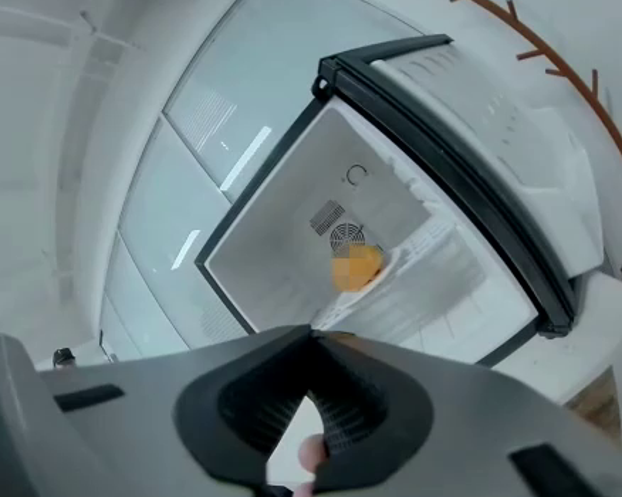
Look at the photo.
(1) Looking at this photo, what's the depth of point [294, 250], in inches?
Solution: I'd estimate 21.7in.
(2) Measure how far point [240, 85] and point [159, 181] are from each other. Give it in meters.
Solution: ~0.784m
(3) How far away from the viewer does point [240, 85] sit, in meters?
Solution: Roughly 0.797m from the viewpoint.
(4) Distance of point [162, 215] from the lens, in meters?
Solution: About 1.168m from the camera.
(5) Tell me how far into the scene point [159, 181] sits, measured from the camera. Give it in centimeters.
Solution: Estimated at 112.3cm.
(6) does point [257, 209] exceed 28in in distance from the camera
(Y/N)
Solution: N
